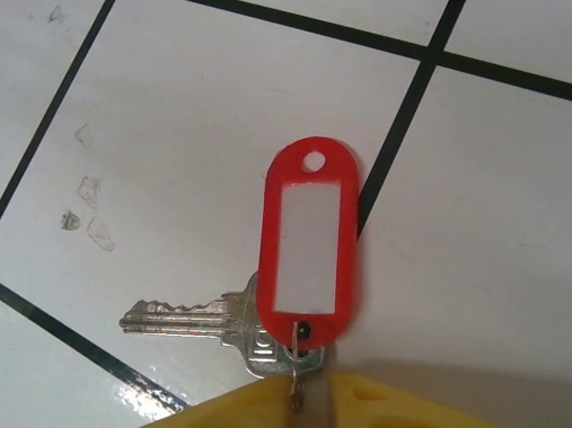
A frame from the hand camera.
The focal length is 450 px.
[request] In terms of distance from the camera, does point x=194, y=46 exceed point x=405, y=406?
[reply] Yes
[request] Tell me how far into the scene the keys at x=308, y=241 sits, measured from the camera. Tell me briefly.
[reply] The depth of the keys at x=308, y=241 is 10.0 cm.
[request] Camera distance of point x=405, y=376? Tell me briefly.
[reply] The z-distance from the camera to point x=405, y=376 is 9.0 cm.
[request] Between point x=405, y=376 and the keys at x=308, y=241, how far is it? Tell me briefly.
[reply] A string stretched from the keys at x=308, y=241 to point x=405, y=376 would measure 3.5 cm.
[request] How far from the camera would you say point x=450, y=189 is? Tell me briefly.
[reply] From where the picture was taken, point x=450, y=189 is about 9.6 cm away.
[request] the depth at point x=526, y=281? Tell me briefly.
[reply] The distance between the lens and point x=526, y=281 is 8.7 cm.
[request] How far away from the viewer does point x=337, y=222 sit? Tell me briefly.
[reply] The estimated depth of point x=337, y=222 from the camera is 10.0 cm.
[request] How far apart are point x=450, y=189 and point x=526, y=281 in real space, point to point? Tell me briefly.
[reply] The straight-line distance between point x=450, y=189 and point x=526, y=281 is 2.4 cm.
